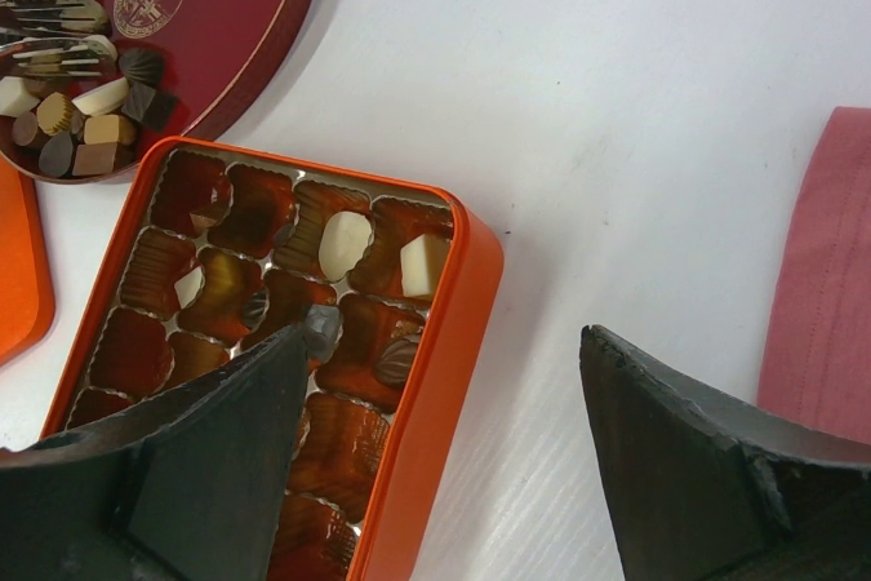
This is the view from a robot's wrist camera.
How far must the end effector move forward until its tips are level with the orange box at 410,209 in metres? 0.092
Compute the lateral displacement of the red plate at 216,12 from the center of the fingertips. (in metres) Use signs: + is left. 0.151
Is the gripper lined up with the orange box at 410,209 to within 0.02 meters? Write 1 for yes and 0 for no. 0
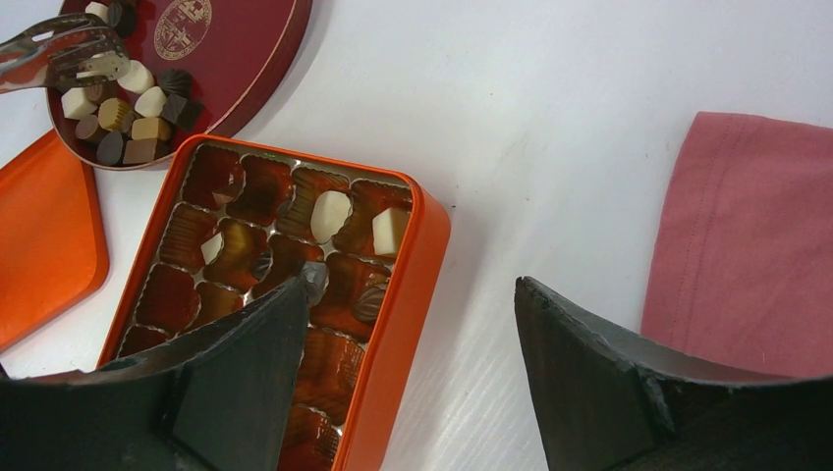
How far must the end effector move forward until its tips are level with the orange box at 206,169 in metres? 0.136
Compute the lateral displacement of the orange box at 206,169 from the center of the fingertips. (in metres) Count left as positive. 0.140
